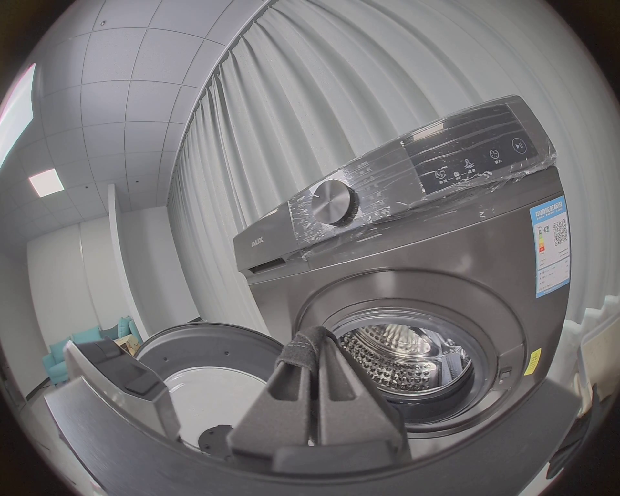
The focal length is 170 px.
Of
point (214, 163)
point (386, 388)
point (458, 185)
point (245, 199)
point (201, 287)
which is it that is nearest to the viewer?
point (458, 185)

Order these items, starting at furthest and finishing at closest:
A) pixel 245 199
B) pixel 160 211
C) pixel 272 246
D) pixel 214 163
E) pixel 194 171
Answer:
pixel 160 211
pixel 194 171
pixel 214 163
pixel 245 199
pixel 272 246

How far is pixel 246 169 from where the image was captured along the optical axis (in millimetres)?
1041

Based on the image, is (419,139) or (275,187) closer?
(419,139)

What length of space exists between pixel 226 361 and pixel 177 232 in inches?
148.20

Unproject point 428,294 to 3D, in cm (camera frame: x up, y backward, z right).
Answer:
(-6.1, -18.6, 15.3)

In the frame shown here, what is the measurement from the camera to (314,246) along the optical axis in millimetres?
254

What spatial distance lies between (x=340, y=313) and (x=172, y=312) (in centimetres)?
436.6

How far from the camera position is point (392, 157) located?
0.172m

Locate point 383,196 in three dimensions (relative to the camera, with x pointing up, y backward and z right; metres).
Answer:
(0.060, -0.183, 0.084)

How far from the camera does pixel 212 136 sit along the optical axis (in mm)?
1333

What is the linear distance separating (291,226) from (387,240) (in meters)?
0.151

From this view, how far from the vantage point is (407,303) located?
0.682ft

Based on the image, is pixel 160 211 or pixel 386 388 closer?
pixel 386 388

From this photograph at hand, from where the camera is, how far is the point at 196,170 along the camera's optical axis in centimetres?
170.2

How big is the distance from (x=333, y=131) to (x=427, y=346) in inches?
38.42

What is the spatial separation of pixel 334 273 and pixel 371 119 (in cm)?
68.8

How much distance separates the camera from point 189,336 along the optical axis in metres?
0.249

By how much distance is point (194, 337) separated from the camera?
0.829 ft

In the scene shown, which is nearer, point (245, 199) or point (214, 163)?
point (245, 199)

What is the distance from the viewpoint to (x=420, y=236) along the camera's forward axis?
0.562ft

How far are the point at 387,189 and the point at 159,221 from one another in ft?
16.008

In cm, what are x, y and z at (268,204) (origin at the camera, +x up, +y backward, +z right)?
(26.7, -100.8, -26.2)
